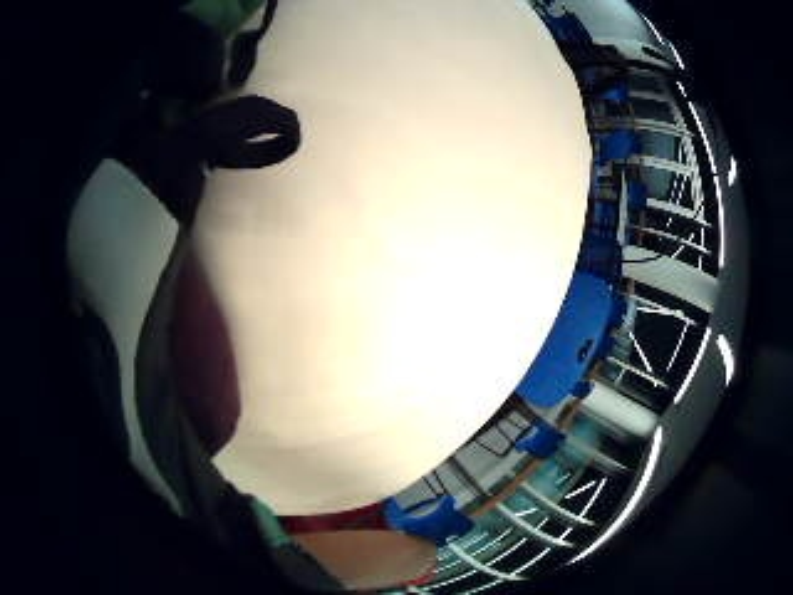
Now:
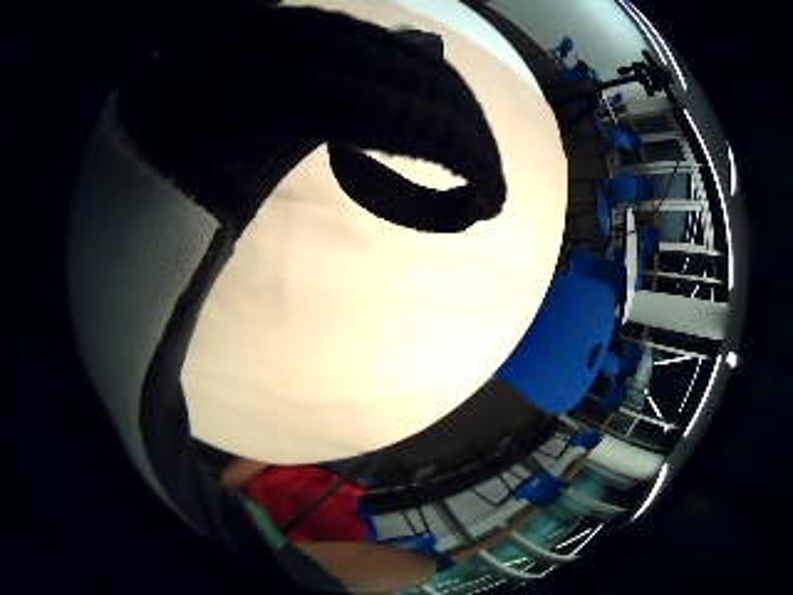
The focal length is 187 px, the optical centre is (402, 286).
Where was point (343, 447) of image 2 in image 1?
[360, 503]
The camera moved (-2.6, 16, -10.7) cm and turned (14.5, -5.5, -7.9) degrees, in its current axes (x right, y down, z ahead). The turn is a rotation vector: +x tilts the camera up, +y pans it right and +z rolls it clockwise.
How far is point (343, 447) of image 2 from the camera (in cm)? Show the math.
In image 1: (360, 503)
Lens distortion: too large to triangulate
Depth by eye ≈ 19.9 cm
